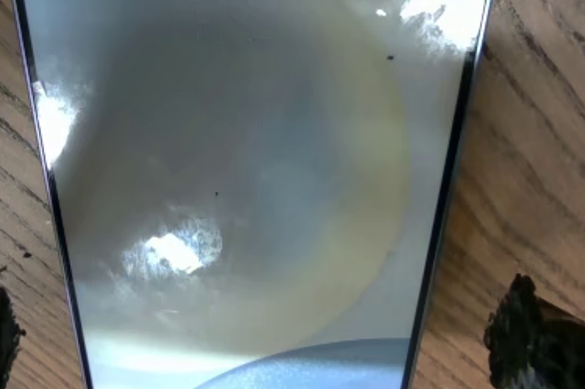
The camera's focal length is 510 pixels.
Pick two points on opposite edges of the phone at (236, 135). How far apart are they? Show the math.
True size: about 8.0 cm
Endpoints: (39, 135), (459, 135)
Size in pixels = 459 - 39 = 420 px
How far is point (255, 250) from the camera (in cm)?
10.5
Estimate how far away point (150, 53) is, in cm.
8.9
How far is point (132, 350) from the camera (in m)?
0.12
